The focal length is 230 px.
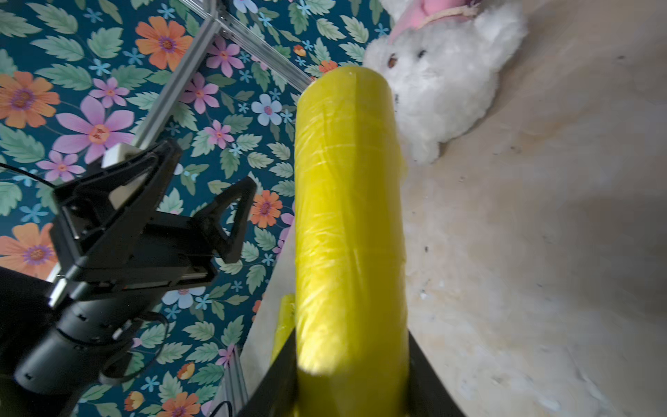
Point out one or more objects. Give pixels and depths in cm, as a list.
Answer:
- yellow roll [349,215]: 7.3 cm

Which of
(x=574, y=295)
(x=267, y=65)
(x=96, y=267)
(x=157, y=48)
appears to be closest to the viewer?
(x=96, y=267)

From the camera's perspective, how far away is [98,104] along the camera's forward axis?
19.66 inches

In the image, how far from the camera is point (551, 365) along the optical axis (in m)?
0.15

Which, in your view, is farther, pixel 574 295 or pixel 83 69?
pixel 83 69

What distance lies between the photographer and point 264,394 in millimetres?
66

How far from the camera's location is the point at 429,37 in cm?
23.0

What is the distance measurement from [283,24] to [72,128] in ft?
1.65

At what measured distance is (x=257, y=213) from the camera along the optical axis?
666mm

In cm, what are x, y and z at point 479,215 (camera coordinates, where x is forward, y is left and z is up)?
(22.2, -12.8, -1.1)

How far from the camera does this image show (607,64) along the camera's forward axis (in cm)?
18.4

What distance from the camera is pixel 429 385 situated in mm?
69

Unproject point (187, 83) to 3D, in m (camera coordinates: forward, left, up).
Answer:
(0.557, 0.375, 0.268)

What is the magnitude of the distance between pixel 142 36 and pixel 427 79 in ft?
2.21

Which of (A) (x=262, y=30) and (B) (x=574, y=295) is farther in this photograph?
(A) (x=262, y=30)

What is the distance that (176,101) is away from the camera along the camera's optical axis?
54.7cm

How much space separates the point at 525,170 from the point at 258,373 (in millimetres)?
532

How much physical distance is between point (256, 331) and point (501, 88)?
0.62m
